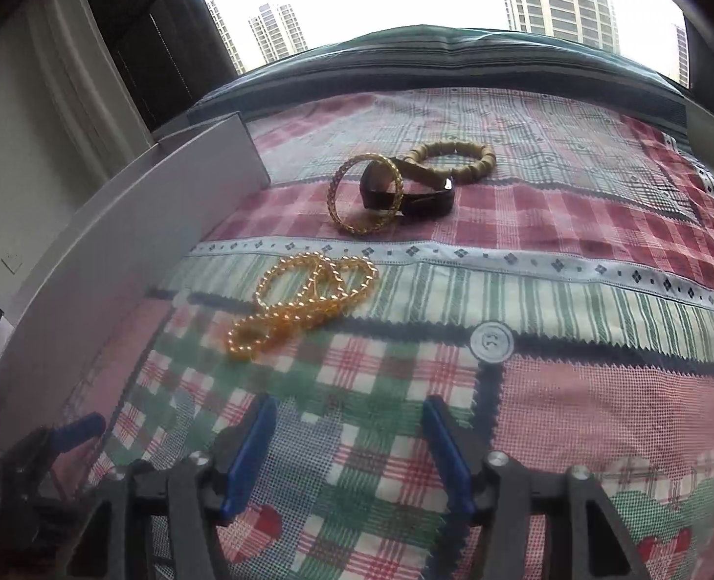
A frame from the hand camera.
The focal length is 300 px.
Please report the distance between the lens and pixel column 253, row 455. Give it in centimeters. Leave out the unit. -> 8.1
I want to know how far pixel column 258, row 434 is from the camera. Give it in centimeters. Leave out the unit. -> 8.9
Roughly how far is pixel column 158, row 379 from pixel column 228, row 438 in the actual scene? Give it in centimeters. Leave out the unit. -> 14.9
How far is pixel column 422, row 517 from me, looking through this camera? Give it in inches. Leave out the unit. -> 3.8
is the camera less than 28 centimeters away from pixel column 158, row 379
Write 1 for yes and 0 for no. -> 1
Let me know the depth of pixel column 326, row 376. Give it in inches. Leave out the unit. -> 6.1
